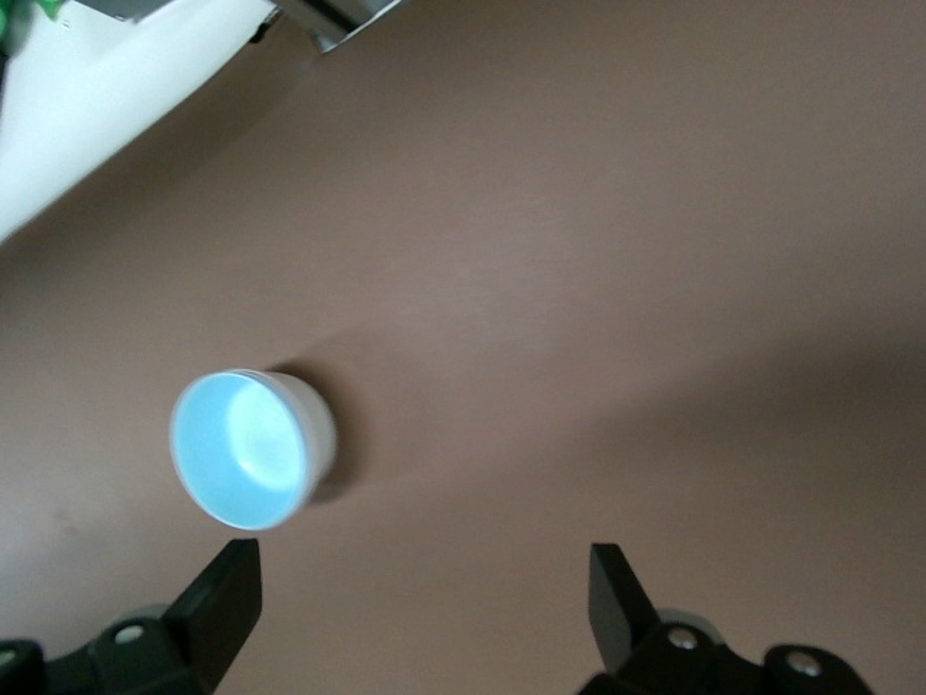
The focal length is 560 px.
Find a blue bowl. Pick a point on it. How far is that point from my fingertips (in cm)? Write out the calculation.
Where the fingertips would meet: pixel (429, 553), depth ≈ 16.4 cm
Blue bowl: pixel (243, 451), depth ≈ 47.8 cm
Forward = object depth - fingertip depth = 47.8 - 16.4 = 31.4 cm
Right of the fingertips ≈ -18.0 cm
Down from the fingertips ≈ 2.7 cm
Distance = √(forward² + right² + down²) = √(31.4² + (-18.0)² + 2.7²) = 36.3 cm
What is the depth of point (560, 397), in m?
0.384
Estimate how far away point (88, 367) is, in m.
0.538
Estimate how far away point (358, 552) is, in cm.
45.9
